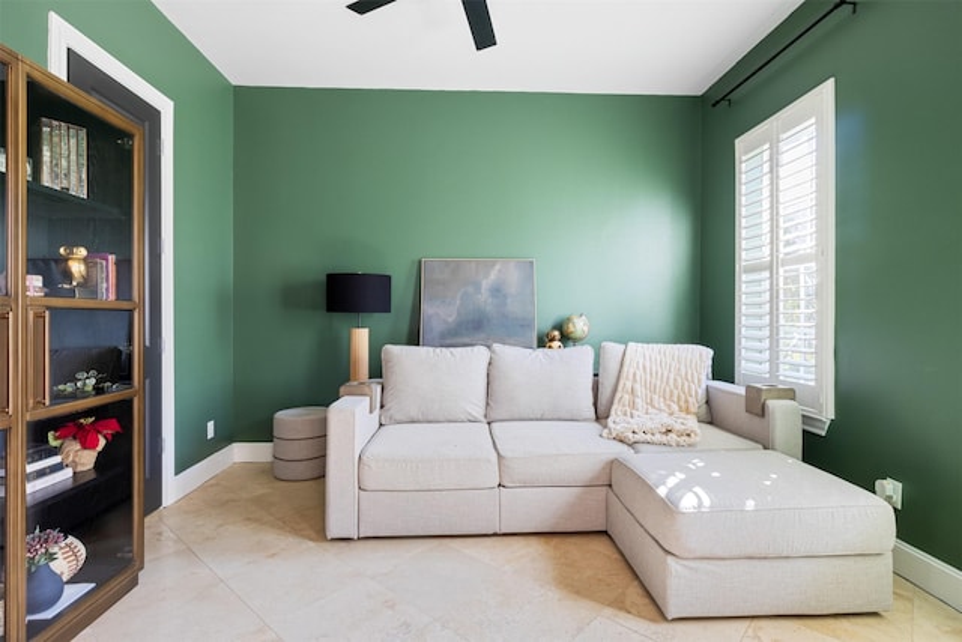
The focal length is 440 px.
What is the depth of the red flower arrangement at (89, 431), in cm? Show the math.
Opposite edges: (49, 432), (120, 432)
Physical size ≈ 27.0 cm
Size in the image = 120 - 49 = 71 px
Depth = focal length * physical size / size in the image = 440 * 27.0 / 71 = 167.3 cm
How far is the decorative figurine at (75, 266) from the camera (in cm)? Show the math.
Opposite edges: (65, 245), (80, 285)
Physical size ≈ 15.9 cm
Size in the image = sqrt((80 - 65)^2 + (285 - 245)^2) = 43 px
Depth = focal length * physical size / size in the image = 440 * 15.9 / 43 = 162.7 cm
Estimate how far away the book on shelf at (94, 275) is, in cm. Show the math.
Opposite edges: (92, 255), (92, 298)
Physical size ≈ 16.5 cm
Size in the image = 298 - 255 = 43 px
Depth = focal length * physical size / size in the image = 440 * 16.5 / 43 = 168.8 cm
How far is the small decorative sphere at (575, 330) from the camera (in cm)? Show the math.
Opposite edges: (560, 328), (589, 328)
Physical size ≈ 21.5 cm
Size in the image = 589 - 560 = 29 px
Depth = focal length * physical size / size in the image = 440 * 21.5 / 29 = 326.2 cm
